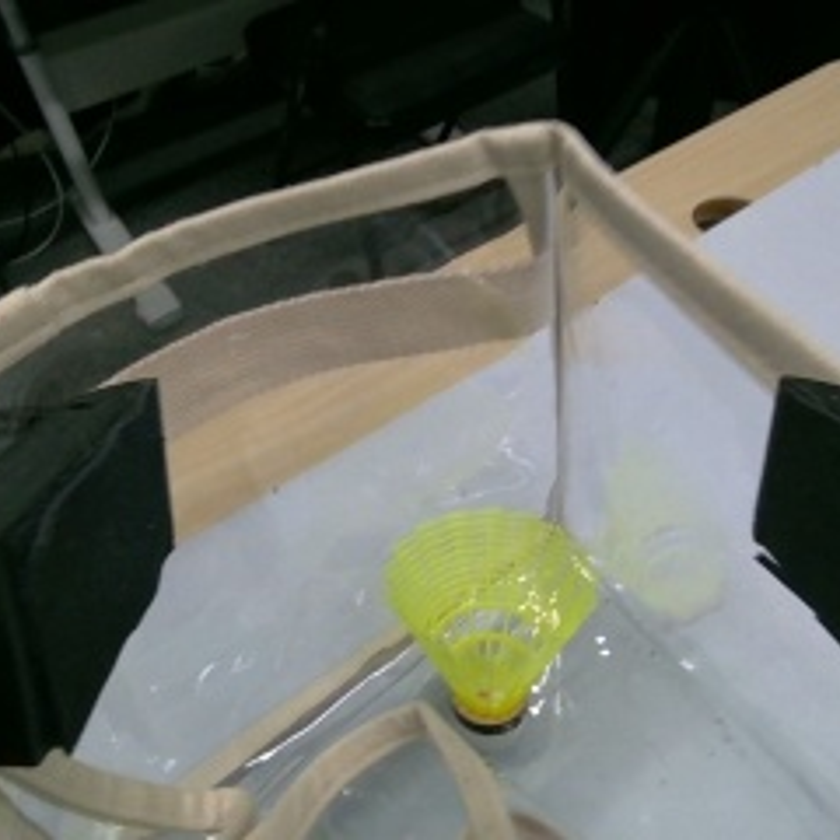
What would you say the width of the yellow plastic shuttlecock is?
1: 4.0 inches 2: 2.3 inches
2
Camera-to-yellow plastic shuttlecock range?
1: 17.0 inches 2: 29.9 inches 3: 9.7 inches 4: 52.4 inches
3
